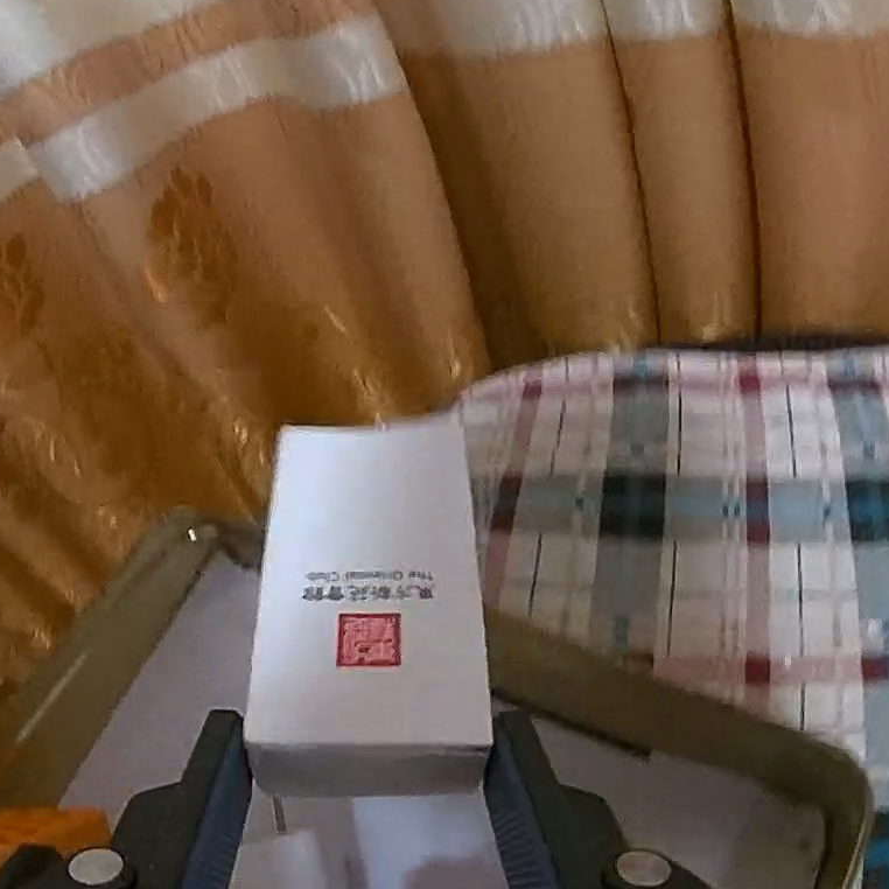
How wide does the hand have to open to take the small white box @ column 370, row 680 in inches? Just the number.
1.6

